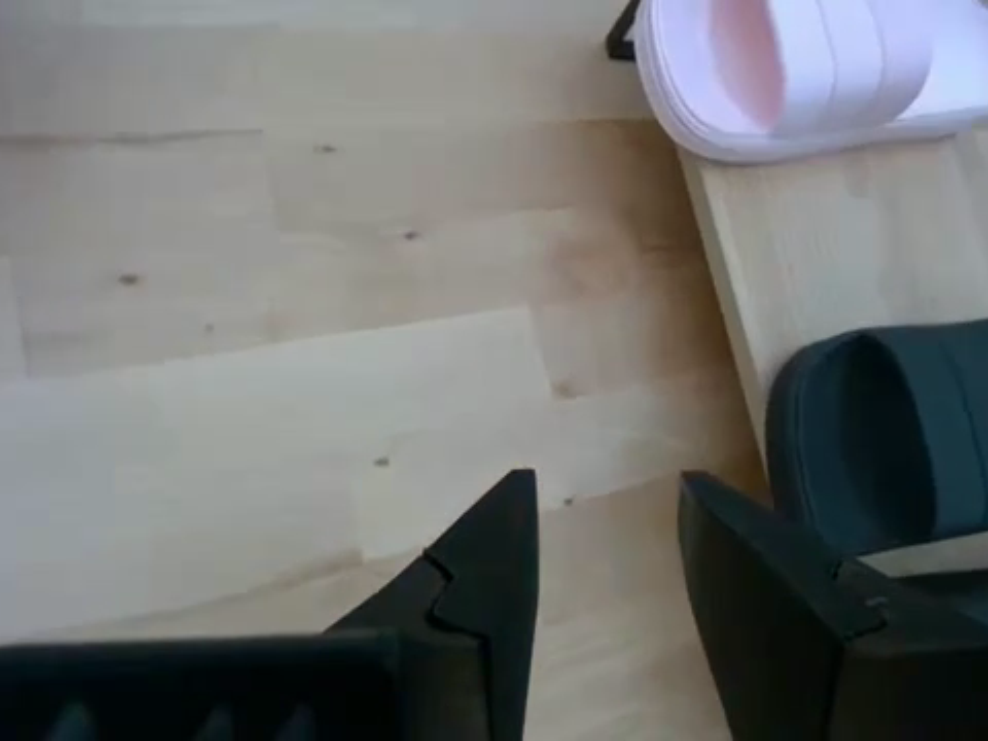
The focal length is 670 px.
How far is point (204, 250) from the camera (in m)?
0.261
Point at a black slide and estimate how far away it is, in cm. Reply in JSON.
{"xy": [947, 425], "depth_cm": 26.2}
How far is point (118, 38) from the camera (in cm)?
26.5
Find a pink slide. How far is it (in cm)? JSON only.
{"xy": [783, 79], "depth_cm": 27.6}
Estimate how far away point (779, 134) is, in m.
0.294
